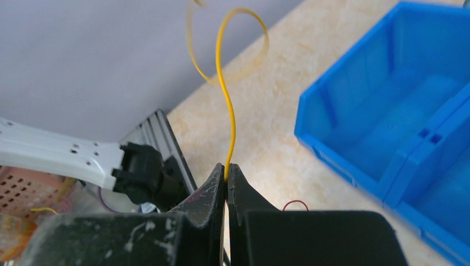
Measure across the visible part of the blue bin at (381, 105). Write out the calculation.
Actual size ≈ 18.2 cm
Opposite edges: (295, 133), (450, 133)
Apparent size = 450 - 295 = 155 px
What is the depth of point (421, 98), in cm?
36.1
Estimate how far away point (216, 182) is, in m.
0.108
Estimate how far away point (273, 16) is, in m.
0.692
